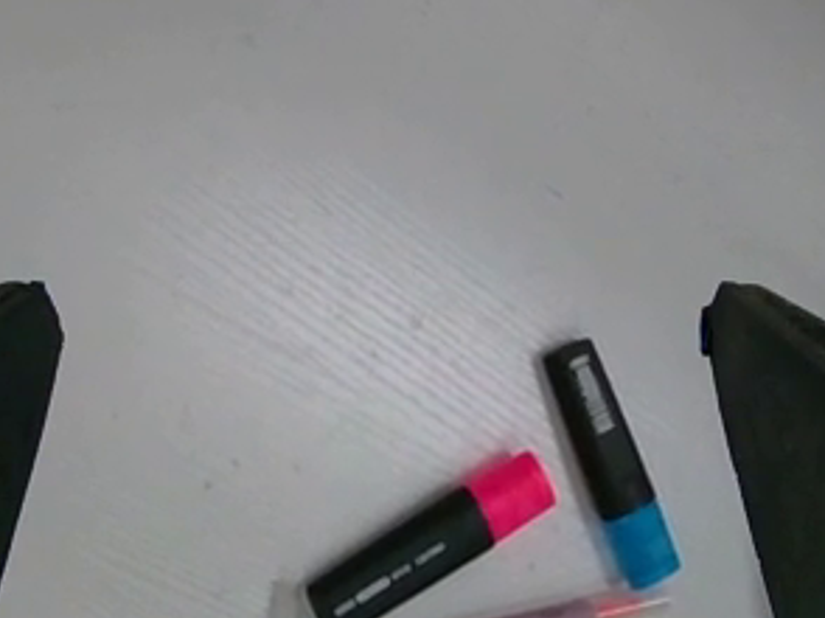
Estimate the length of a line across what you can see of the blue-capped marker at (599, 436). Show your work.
Actual size ≈ 10.6 cm
Edge pixels: (563, 345), (658, 583)
Apparent size = √((658 - 563)² + (583 - 345)²) = 256 px
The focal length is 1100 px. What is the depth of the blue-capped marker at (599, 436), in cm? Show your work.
Distance = focal length · actual size / apparent size = 1100 · 10.6 / 256 = 45.5 cm
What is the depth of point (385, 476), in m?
0.430
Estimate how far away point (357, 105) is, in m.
0.450
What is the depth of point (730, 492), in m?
0.499
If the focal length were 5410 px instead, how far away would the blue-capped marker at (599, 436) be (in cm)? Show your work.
Distance = focal length · actual size / apparent size = 5410 · 10.6 / 256 = 224.0 cm
